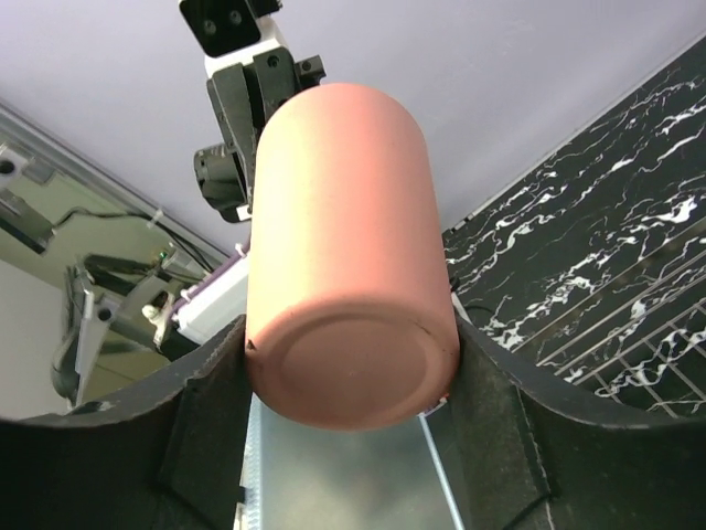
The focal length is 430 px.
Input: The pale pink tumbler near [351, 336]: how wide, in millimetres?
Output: 62mm.
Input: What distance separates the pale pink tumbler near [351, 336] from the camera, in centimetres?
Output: 11.7cm.
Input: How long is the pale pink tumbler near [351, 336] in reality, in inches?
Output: 5.1in.
